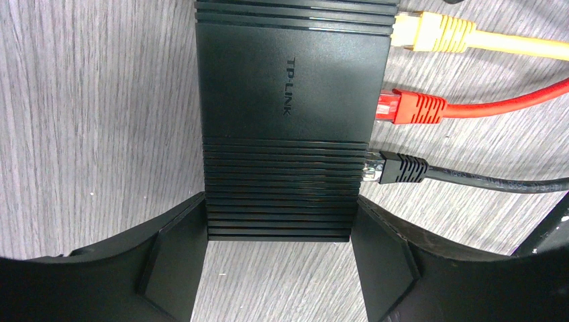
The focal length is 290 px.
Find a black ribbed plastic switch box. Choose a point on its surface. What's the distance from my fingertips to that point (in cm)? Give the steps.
Where the fingertips would meet: at (278, 197), depth ≈ 14.9 cm
Black ribbed plastic switch box: at (293, 53), depth ≈ 9.5 cm
Ahead = object depth − fingertip depth = 9.5 − 14.9 = -5.4 cm
Right of the fingertips ≈ 0.6 cm
Down from the fingertips ≈ -5.4 cm
Total distance = √(ahead² + right² + down²) = √((-5.4)² + 0.6² + (-5.4)²) = 7.7 cm
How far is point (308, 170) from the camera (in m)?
0.114
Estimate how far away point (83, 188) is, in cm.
14.4
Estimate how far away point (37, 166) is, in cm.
13.7
